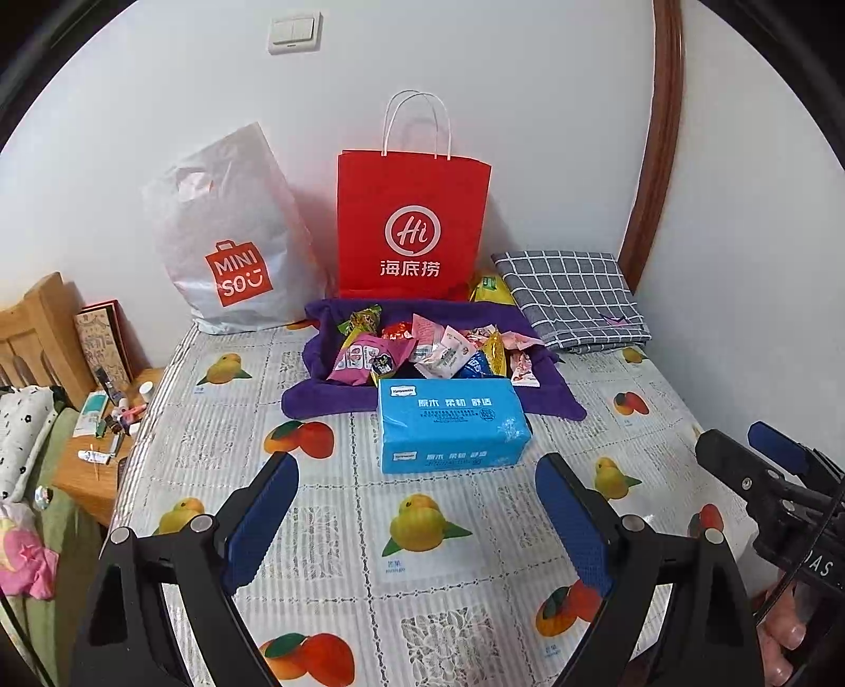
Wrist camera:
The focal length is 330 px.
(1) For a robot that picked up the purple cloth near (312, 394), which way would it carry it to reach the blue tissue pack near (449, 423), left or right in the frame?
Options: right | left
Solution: right
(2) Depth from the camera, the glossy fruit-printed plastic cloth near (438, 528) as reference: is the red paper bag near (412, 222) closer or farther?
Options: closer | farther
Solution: farther
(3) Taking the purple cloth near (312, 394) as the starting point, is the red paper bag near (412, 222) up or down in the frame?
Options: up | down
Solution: up
